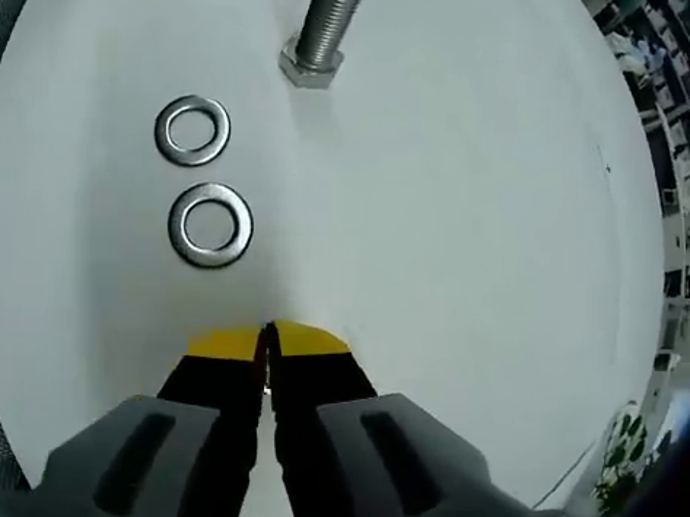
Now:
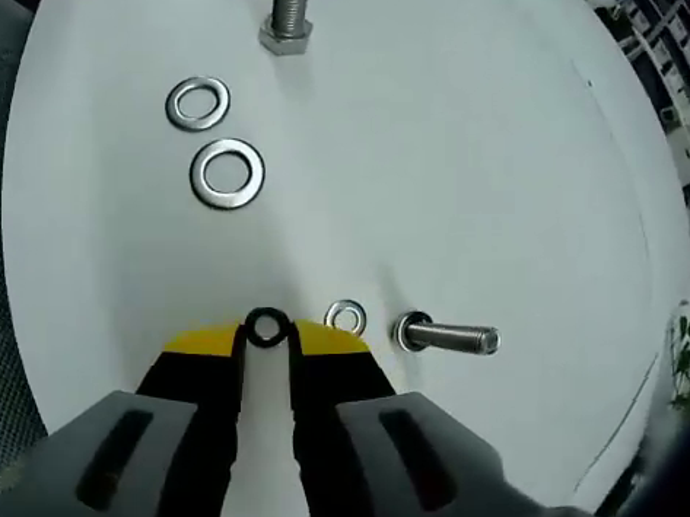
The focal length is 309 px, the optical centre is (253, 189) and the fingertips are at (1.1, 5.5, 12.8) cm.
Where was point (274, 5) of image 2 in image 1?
[305, 26]
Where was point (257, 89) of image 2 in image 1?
[265, 123]
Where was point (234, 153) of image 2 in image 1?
[222, 203]
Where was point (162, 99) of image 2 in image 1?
[154, 117]
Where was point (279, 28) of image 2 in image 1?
[304, 56]
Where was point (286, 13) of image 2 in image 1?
[317, 43]
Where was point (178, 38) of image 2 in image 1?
[189, 48]
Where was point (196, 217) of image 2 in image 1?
[169, 268]
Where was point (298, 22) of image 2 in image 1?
[328, 54]
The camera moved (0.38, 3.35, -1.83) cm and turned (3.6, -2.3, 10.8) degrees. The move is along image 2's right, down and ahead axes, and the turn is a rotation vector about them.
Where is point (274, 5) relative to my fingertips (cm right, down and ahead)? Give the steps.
Same point in image 1: (305, 26)
Lens distortion: too large to triangulate
Depth by eye ≈ 14.9 cm
Right of the camera ≈ 1.2 cm
Down from the camera ≈ -10.2 cm
From the fingertips = (right, down, depth) - fingertips = (1.2, -10.2, 14.9) - (1.1, 5.5, 12.8) = (0.1, -15.7, 2.1) cm
Would closing now pinch that exact spot? no
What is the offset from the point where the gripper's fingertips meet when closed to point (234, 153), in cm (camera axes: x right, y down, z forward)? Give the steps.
Same point in image 1: (222, 203)
Lens distortion: small
Corrected for the turn = (222, 203) rotated by (-3.6, 2.3, -10.8) degrees = (239, 227)
Parallax in y = 227 - 153 = 74 px
Pixels from centre = 227 - 189 = 38 px
Depth = (focal length × move down - pixels from centre × move ahead) / parallax = (309 × 3.35 - 38 × (-1.83)) / 74 = (1035.15 - (-69.54)) / 74 = 1104.69 / 74 = 14.9 cm
Right of the camera = (x - centre x) × depth / focal length = (234 - 253) × 14.9 / 309 = -0.9 cm
Down from the camera = (y - centre y) × depth / focal length = (153 - 189) × 14.9 / 309 = -1.7 cm
From the fingertips = (right, down, depth) - fingertips = (-0.9, -1.7, 14.9) - (1.1, 5.5, 12.8) = (-2.0, -7.2, 2.1) cm
Would closing now pinch that exact spot? no
